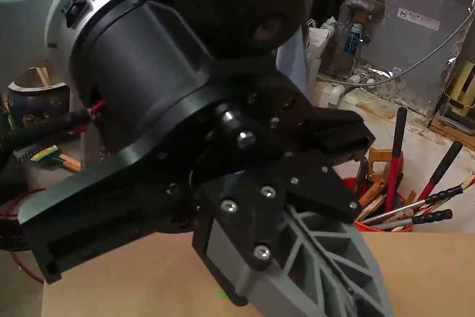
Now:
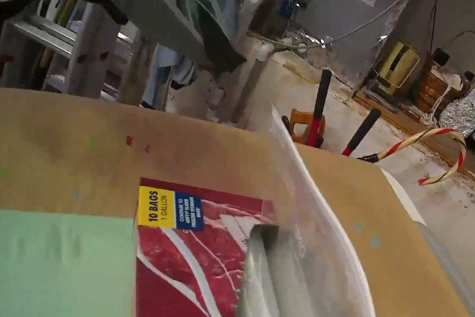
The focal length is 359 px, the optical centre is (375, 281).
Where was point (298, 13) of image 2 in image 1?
[363, 48]
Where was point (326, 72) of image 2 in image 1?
[401, 109]
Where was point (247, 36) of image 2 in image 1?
[317, 81]
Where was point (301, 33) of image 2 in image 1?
[368, 68]
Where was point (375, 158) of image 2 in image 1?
[459, 189]
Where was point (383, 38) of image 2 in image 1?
[452, 60]
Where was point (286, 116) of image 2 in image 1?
[365, 157]
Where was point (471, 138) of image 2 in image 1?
out of view
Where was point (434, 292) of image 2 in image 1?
out of view
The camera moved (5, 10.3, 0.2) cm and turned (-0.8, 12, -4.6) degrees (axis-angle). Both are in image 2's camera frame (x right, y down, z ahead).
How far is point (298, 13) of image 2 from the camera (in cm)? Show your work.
Match in image 1: (363, 48)
Lens distortion: too large to triangulate
Depth by eye: about 121.4 cm
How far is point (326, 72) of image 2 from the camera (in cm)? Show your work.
Match in image 1: (401, 109)
Lens distortion: too large to triangulate
Depth by eye: about 102.2 cm
